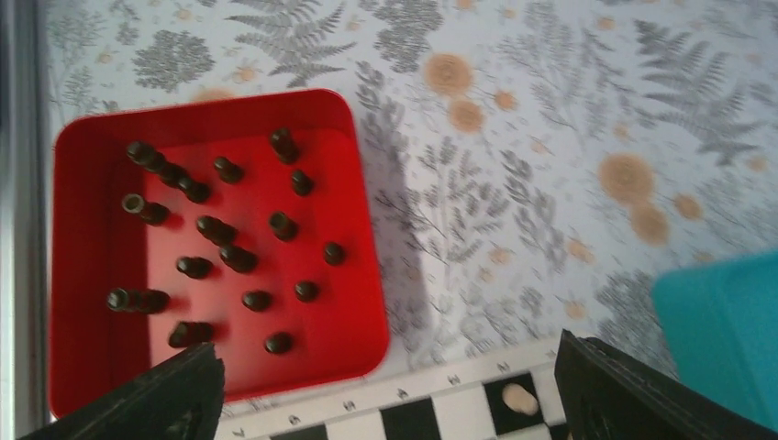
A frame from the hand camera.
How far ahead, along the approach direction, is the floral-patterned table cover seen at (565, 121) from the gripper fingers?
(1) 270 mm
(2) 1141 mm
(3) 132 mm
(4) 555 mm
1
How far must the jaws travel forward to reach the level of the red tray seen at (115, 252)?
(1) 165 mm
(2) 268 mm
1
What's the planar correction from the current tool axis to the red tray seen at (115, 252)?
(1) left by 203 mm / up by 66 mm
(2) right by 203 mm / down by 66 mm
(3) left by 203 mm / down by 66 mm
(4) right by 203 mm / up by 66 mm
3
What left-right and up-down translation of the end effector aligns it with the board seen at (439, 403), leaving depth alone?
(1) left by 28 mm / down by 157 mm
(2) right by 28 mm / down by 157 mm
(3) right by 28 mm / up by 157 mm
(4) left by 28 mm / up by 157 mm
2
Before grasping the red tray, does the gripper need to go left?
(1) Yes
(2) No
1
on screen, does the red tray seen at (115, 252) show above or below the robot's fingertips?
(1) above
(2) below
1
